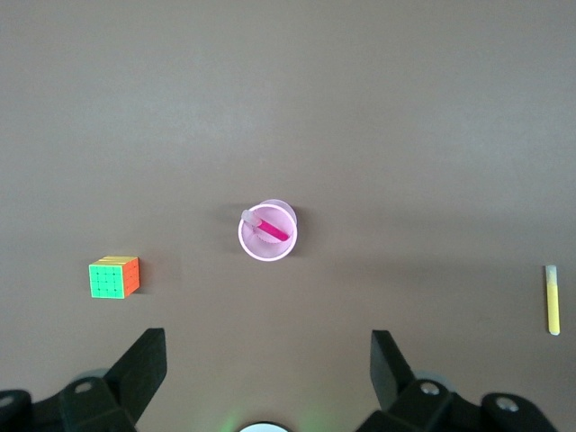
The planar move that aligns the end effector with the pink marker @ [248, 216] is 2 inches left and 1 inch up.
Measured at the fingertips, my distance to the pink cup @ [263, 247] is 17 inches.
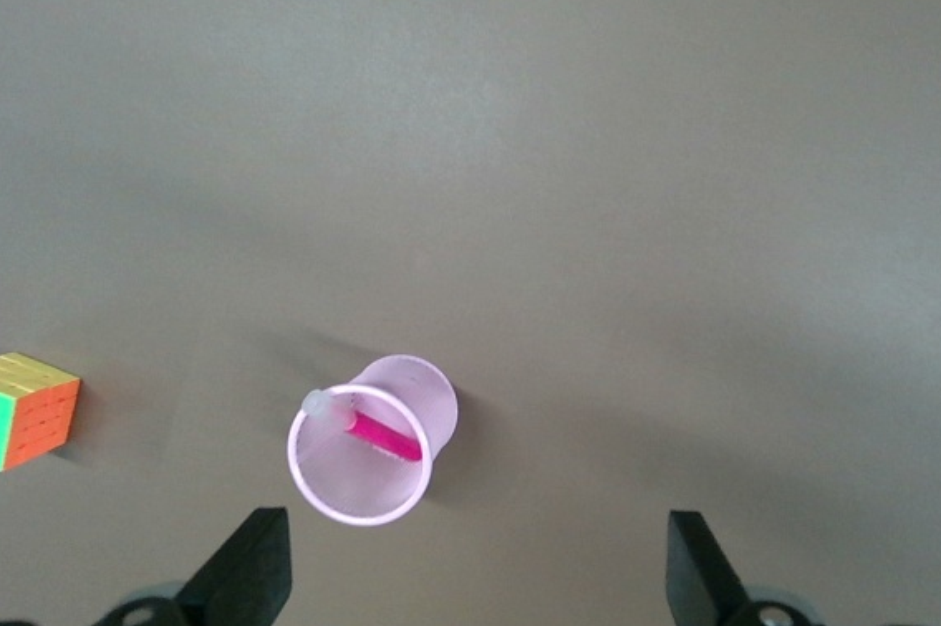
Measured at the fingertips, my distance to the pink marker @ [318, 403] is 10 inches.
